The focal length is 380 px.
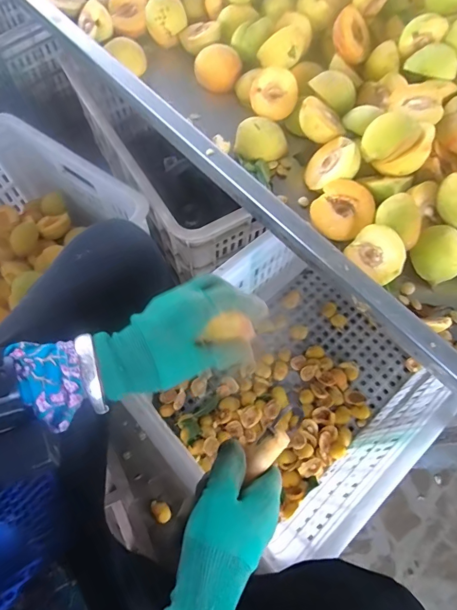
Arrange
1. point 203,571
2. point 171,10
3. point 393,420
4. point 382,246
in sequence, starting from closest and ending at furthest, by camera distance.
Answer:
point 203,571 → point 382,246 → point 171,10 → point 393,420

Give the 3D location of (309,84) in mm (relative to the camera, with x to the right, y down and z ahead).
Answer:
(104, -283, 490)

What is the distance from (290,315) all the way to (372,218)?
423 mm

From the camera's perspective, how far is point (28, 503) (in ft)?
1.039

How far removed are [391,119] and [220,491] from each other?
403mm

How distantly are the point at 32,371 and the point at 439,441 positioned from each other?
0.493 m

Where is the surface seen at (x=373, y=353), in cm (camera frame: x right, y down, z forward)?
(30.2, 10.1, 79.4)

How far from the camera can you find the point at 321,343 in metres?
0.796

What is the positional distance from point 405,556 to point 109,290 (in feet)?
2.212

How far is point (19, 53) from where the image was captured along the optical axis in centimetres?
82.2

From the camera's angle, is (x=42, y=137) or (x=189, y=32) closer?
(x=189, y=32)

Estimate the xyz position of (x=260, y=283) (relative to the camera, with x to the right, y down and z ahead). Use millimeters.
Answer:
(58, -39, 682)

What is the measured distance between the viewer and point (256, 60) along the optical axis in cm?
53.1

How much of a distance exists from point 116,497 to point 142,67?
673mm

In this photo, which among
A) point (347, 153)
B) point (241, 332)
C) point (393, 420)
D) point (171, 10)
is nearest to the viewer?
point (241, 332)

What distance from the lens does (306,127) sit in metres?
0.448

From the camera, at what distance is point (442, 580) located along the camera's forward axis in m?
0.646

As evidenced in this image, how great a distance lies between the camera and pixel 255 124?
0.466 metres

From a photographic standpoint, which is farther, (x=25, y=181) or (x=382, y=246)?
(x=25, y=181)

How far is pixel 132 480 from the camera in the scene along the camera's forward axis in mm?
687

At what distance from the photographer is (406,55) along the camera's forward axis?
49.4 centimetres

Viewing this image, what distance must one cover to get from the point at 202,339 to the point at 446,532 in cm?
66.4

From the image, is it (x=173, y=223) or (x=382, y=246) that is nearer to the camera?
(x=382, y=246)
